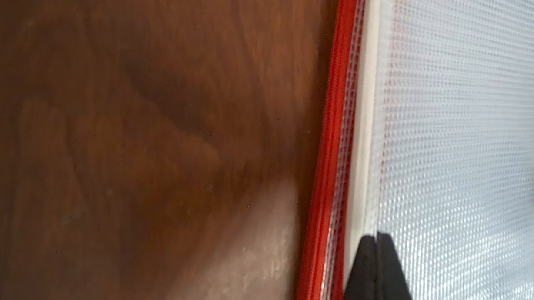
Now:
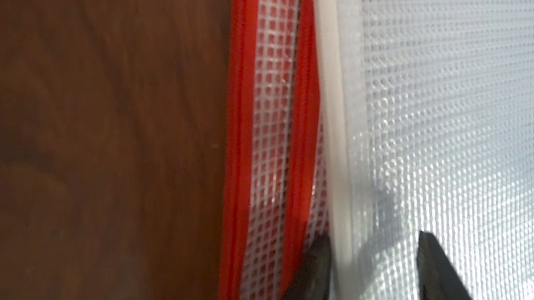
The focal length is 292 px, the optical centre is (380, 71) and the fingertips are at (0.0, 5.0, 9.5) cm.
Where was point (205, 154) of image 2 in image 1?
[302, 135]
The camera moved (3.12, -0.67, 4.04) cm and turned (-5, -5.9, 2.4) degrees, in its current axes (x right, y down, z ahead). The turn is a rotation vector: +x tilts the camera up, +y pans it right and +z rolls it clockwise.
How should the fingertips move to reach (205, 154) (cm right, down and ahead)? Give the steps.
Same point in image 1: (302, 135)
Lens distortion: small
With the camera's turn undone = (302, 135) rotated by (5, 5.9, -2.4) degrees = (337, 110)
Disparity in x = 337 − 205 = 132 px
Pixels from centre = 337 − 380 = -43 px
Depth = (focal length × move right − pixels from centre × move ahead) / disparity = (292 × 3.12 − (-43) × 4.04) / 132 = (911.04 − (-173.72)) / 132 = 1084.76 / 132 = 8.2 cm
Right of the camera = (x − centre x) × depth / focal length = (205 − 380) × 8.2 / 292 = -4.9 cm
Down from the camera = (y − centre y) × depth / focal length = (154 − 71) × 8.2 / 292 = 2.3 cm
Offset = (right, down, depth) − fingertips = (-4.9, 2.3, 8.2) − (0.0, 5.0, 9.5) = (-4.9, -2.7, -1.3) cm
Would the fingertips close on that exact spot? no
